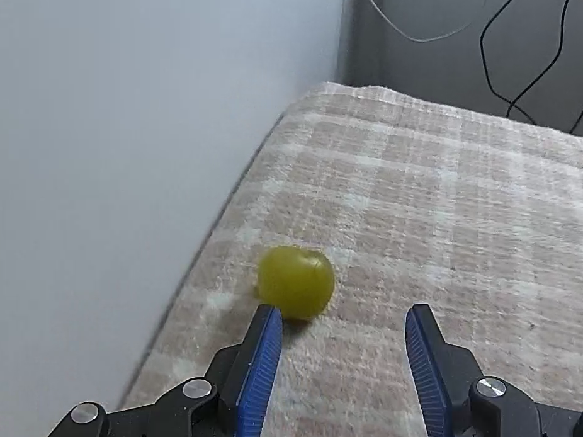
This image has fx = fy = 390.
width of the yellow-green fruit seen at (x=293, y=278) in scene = 3 centimetres
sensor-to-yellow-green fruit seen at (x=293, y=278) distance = 16 centimetres
